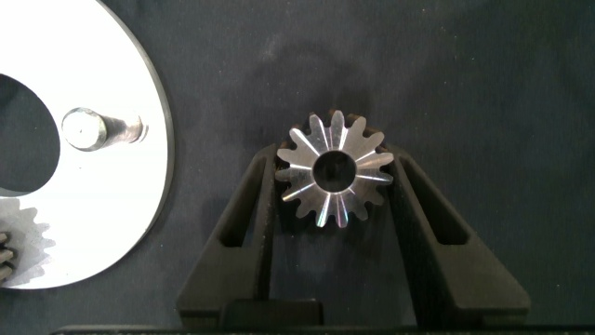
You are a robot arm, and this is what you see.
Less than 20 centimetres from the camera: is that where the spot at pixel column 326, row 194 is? Yes.
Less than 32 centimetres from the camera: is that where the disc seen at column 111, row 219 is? Yes.
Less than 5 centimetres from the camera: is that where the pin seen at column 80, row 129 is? No.
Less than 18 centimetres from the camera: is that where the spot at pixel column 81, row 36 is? Yes.
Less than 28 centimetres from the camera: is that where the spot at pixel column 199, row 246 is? Yes.
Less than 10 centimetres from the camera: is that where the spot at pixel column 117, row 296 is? No.
